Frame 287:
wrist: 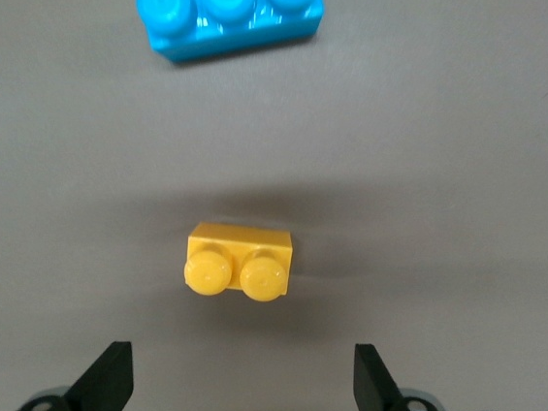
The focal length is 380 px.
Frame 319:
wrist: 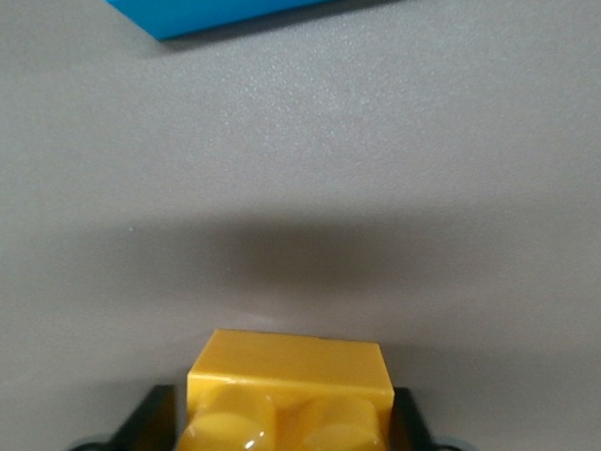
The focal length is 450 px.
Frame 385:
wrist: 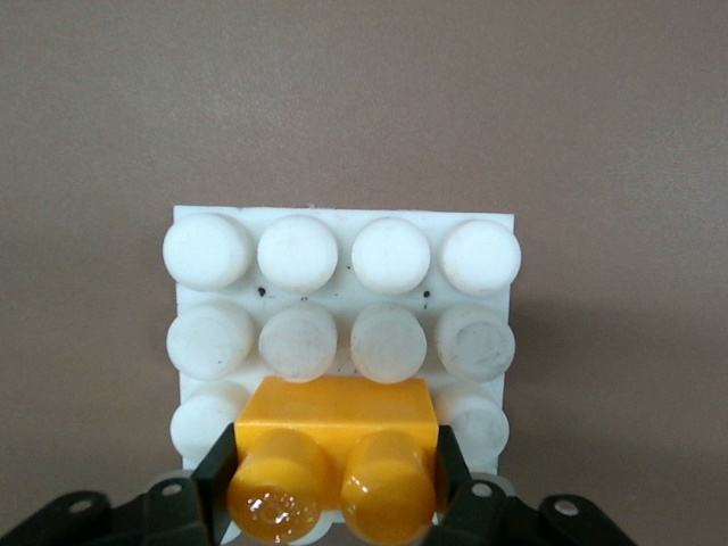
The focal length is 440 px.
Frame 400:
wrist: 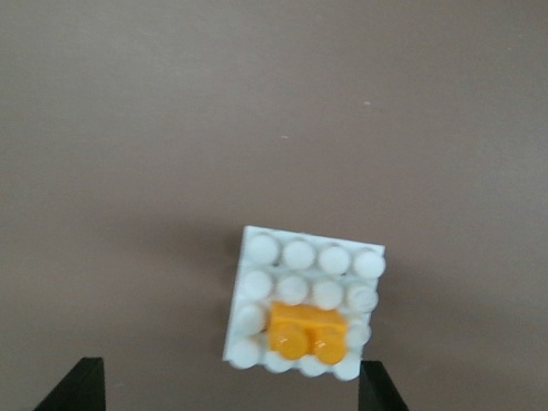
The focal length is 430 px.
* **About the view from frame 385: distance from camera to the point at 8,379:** 177 mm
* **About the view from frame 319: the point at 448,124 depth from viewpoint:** 154 mm
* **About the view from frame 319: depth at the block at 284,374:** 137 mm
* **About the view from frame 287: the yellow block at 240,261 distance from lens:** 223 mm
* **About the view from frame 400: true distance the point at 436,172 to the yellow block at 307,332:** 184 mm
